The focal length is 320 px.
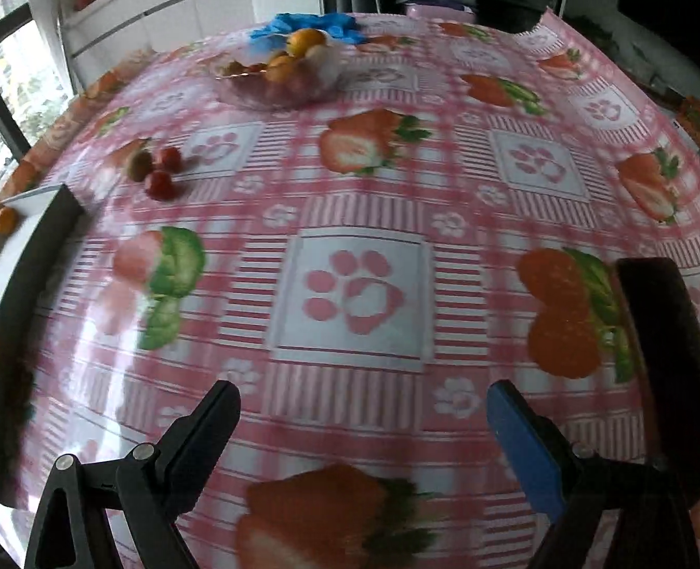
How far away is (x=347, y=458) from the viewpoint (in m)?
0.115

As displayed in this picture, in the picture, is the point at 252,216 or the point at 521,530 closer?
the point at 521,530

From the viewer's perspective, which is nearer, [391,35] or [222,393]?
[222,393]

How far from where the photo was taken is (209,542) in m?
0.096

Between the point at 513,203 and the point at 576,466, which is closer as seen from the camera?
the point at 576,466

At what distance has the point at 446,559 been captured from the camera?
0.089 m

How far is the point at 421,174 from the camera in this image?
0.630ft

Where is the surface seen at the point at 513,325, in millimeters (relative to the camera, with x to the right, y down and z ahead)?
(78, 19, 139)

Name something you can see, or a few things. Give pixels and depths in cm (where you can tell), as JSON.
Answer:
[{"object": "bowl", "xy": [279, 79], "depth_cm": 21.1}, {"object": "loose fruits", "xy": [160, 188], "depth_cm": 19.2}, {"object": "strawberry-pattern tablecloth", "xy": [365, 295], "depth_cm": 15.1}, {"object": "tray", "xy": [22, 274]}]

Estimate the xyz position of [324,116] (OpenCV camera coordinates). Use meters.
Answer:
(-0.022, -0.137, 0.235)

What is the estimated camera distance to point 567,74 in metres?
0.283

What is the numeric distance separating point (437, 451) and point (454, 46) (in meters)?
0.461

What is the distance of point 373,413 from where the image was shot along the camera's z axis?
0.406 feet

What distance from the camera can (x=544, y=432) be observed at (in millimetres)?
70

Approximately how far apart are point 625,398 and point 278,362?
179 millimetres

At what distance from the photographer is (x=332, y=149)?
0.687 ft

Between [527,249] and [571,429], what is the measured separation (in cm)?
10.0

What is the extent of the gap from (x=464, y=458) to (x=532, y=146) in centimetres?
22.9
